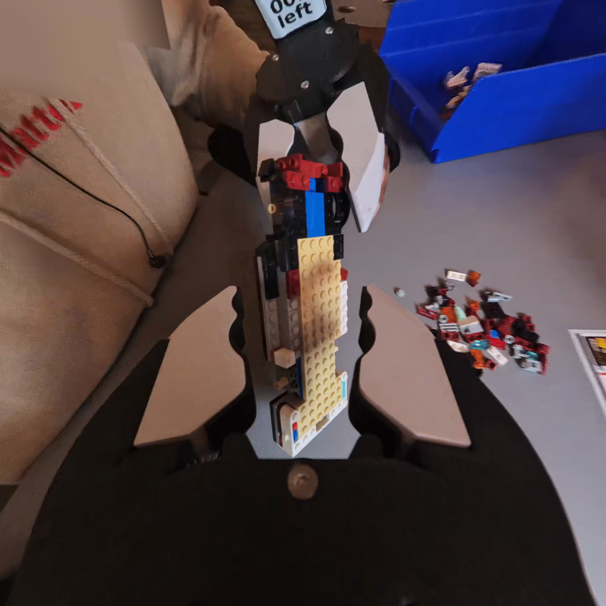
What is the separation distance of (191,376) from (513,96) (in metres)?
0.413

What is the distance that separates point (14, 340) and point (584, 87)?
0.591m

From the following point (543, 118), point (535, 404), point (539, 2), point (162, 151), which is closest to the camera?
point (535, 404)

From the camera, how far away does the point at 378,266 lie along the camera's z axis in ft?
0.916

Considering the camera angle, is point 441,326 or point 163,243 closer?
point 441,326

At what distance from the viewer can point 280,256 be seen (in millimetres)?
129

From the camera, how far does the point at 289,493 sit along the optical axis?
4.8 centimetres

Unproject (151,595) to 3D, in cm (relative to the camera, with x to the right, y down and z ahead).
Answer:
(-2.2, 4.3, 3.7)

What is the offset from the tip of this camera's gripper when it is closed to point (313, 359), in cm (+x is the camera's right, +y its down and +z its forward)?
(0.6, 4.1, 0.3)

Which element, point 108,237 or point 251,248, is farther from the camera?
point 251,248

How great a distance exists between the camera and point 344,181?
147mm

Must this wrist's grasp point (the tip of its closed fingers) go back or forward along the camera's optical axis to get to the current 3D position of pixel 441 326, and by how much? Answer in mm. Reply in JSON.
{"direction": "forward", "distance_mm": 99}

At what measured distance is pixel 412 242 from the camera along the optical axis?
29.2cm

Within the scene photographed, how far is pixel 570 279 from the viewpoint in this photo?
10.36 inches

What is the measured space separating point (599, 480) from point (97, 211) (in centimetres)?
44.1

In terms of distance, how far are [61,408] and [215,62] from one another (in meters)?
0.399

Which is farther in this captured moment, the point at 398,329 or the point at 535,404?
the point at 535,404

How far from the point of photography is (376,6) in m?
0.522

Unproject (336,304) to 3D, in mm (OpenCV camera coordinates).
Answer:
(21, 1, 157)

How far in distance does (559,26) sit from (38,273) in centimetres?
73.3

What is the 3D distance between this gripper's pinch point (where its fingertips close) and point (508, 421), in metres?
0.103

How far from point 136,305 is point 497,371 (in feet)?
1.108

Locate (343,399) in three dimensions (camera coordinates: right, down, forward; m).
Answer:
(0.028, 0.067, 0.176)

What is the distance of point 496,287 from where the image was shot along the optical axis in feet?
0.863

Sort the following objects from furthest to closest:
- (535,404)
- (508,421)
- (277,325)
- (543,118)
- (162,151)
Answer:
(543,118) > (162,151) > (535,404) > (277,325) > (508,421)

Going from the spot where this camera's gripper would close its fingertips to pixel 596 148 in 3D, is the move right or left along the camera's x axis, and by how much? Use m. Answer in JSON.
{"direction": "right", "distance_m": 0.400}

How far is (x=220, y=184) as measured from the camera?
0.347 metres
